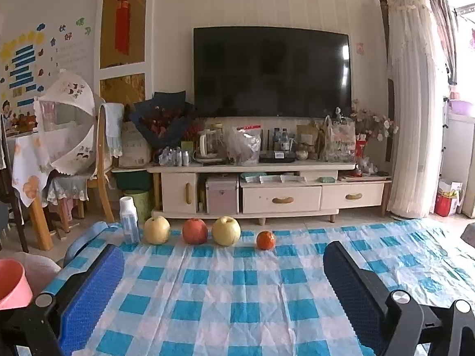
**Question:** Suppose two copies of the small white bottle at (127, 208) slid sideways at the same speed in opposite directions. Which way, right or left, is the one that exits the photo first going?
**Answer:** left

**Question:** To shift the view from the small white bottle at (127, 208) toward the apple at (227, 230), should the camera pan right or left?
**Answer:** right

